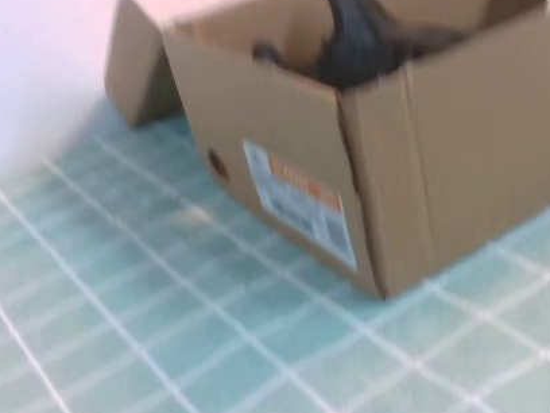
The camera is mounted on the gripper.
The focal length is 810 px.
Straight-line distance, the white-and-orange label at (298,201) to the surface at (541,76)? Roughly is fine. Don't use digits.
One hundred fifty millimetres
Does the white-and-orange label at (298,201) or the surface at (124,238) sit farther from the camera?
The surface at (124,238)
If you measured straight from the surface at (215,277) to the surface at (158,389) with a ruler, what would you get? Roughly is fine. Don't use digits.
Ninety-two millimetres
